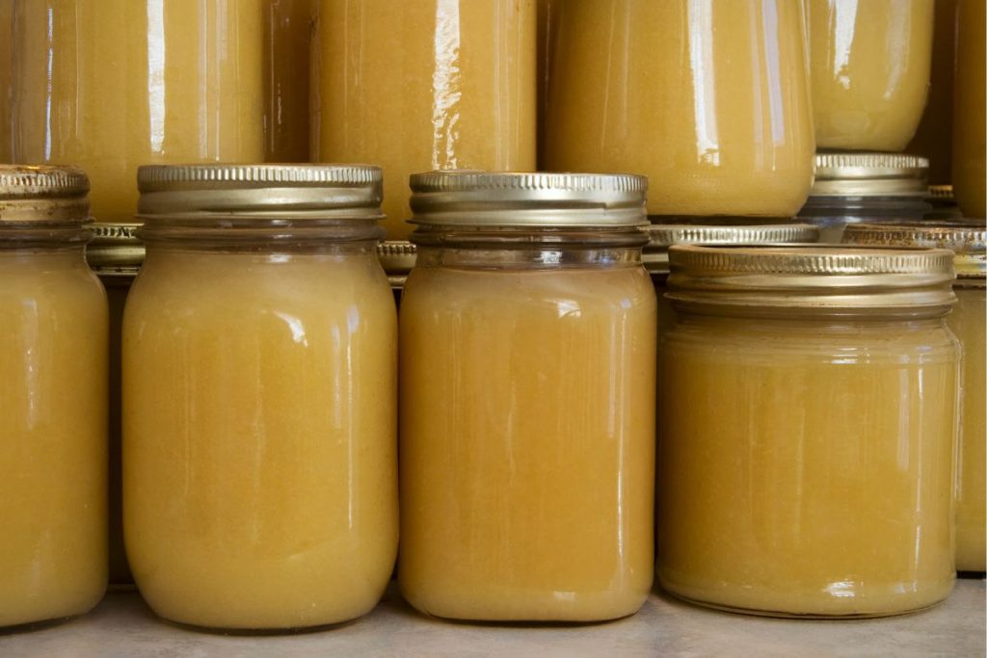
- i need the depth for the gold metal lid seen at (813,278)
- The gold metal lid seen at (813,278) sits about 63.2 centimetres away.
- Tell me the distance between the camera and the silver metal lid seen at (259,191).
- Roughly 61.1 centimetres.
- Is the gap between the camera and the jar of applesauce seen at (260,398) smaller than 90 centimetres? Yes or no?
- Yes
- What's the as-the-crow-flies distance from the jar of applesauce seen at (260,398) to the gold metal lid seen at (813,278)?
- Close to 16.4 centimetres.
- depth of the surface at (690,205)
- It's 71.3 centimetres away.
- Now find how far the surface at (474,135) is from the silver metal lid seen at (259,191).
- Straight line: 11.1 centimetres.
